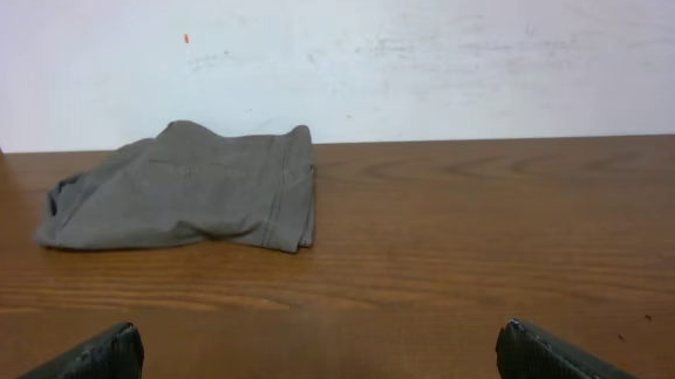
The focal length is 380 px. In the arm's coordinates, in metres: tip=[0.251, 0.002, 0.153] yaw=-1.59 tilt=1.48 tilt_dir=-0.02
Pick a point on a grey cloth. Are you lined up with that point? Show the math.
Grey cloth: at (191, 187)
Spot straight below the gripper: below the image
Offset right in the image ≈ -0.149 m
Offset up in the image ≈ 0.324 m
Image right, in the arm's axes = (cos(yaw), sin(yaw)) = (cos(-1.59), sin(-1.59)) = (-0.019, -1.000)
Image up, in the arm's axes = (-sin(yaw), cos(yaw)) = (1.000, -0.019)
Move = offset right · image right + offset up · image up = -0.149 · (-0.019, -1.000) + 0.324 · (1.000, -0.019) = (0.327, 0.143) m
Goal = tip + move = (0.251, 0.002) + (0.327, 0.143) = (0.578, 0.145) m
Length of the move = √(0.327² + 0.143²) = 0.357 m
Lined up (within 0.02 m)? 0.357 ≥ 0.02, so no
